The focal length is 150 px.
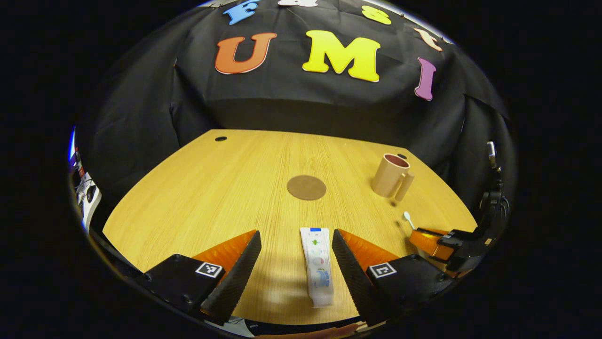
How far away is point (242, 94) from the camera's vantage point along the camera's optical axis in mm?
533

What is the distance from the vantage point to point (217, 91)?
50.0 centimetres

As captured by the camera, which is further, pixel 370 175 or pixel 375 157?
pixel 375 157

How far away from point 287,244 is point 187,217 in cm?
20.6

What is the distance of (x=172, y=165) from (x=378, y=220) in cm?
60.9

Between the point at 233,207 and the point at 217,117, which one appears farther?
the point at 217,117

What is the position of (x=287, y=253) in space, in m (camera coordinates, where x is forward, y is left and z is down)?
(0.207, 0.019, 0.144)

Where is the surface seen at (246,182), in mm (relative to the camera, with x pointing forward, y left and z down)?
(346, 128, 27)

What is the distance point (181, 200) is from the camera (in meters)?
0.259

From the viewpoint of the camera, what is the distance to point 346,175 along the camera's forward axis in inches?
16.50

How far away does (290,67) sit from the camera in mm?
482

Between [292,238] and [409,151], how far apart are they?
0.901 meters

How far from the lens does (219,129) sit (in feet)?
2.126

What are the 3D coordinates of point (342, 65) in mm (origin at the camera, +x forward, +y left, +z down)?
(471, -188, -530)

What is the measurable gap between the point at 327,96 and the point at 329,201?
1.692 feet

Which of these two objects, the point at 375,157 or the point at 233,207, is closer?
the point at 233,207

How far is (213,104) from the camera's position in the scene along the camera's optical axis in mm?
533

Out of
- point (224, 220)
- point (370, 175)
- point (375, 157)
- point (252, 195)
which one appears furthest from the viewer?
point (375, 157)

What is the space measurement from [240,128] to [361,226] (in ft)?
2.157

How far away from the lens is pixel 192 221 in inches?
8.75

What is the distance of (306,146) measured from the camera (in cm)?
57.9

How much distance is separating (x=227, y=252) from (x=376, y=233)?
0.268 meters

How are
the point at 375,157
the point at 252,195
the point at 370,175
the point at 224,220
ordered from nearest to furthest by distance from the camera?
the point at 224,220 → the point at 252,195 → the point at 370,175 → the point at 375,157
